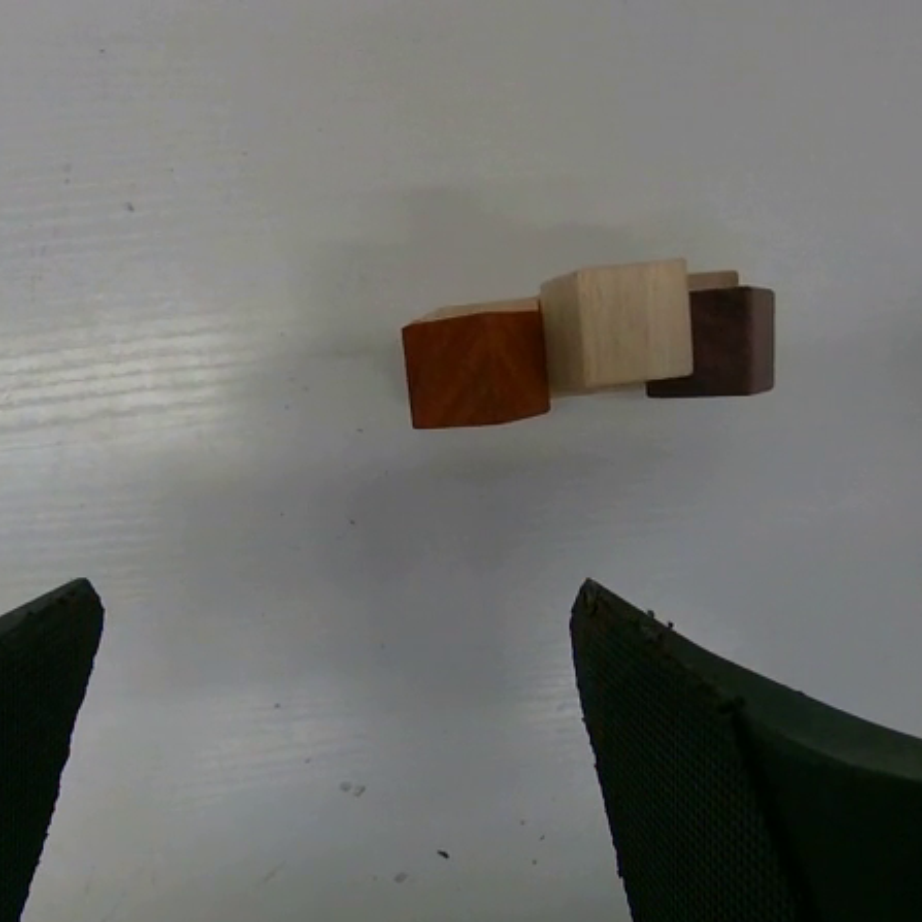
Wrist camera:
From the fingertips, the distance to the dark block @ [714, 341] comes to 14.2 cm.
The left-right offset of the wood block tower with respect to the end effector is 6.3 cm to the right.
The sideways correction needed to align the end effector with the orange-tan block @ [477, 370] is 3.6 cm to the right.
